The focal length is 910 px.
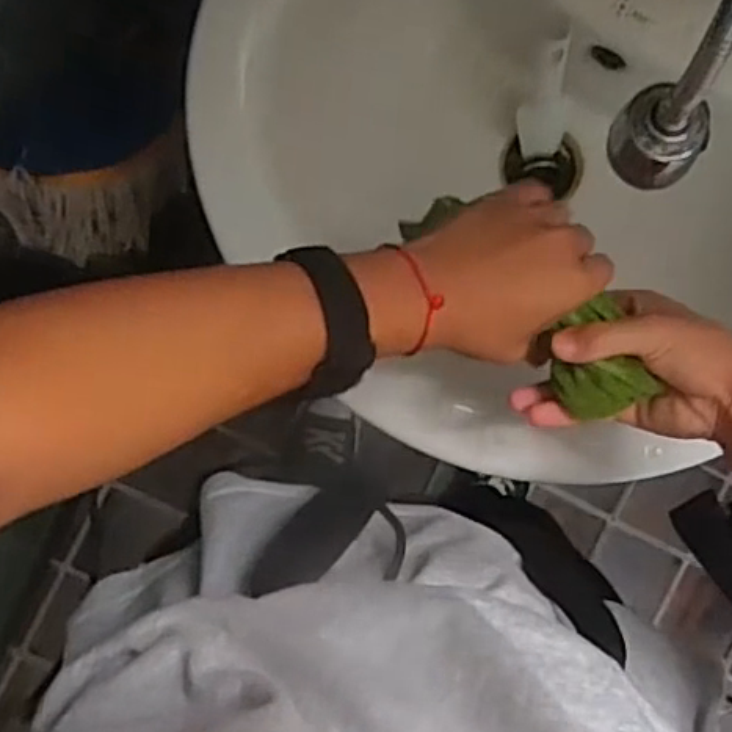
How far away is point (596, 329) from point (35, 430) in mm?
297

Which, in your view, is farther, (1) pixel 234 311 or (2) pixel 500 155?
(2) pixel 500 155

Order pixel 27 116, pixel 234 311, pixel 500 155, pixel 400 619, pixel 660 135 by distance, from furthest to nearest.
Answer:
pixel 27 116 → pixel 500 155 → pixel 660 135 → pixel 234 311 → pixel 400 619

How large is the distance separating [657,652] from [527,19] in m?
0.451

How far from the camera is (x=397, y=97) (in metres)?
0.712

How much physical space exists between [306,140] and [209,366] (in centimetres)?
32.7

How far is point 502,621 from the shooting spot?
36.0cm

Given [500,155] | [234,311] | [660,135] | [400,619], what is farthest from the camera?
[500,155]

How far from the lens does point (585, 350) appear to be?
1.637ft

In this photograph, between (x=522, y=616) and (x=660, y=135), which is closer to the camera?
(x=522, y=616)

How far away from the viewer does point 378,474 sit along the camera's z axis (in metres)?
1.401

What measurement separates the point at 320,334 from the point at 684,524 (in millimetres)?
234

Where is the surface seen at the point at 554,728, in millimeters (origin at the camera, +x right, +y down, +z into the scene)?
(63, 121, 292)

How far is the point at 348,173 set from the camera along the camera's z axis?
70.8 cm

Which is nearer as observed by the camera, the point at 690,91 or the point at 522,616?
the point at 522,616

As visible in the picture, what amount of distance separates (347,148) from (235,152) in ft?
0.295

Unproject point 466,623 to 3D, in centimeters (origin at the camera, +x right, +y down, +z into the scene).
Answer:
(3.9, 9.9, 34.3)

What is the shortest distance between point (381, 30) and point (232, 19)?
112mm

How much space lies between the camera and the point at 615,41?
641 mm

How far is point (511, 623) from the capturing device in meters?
0.362

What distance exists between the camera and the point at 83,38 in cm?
89.6

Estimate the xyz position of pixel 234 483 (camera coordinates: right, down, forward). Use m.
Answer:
(-0.072, 0.067, 0.524)

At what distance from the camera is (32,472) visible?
0.350 m
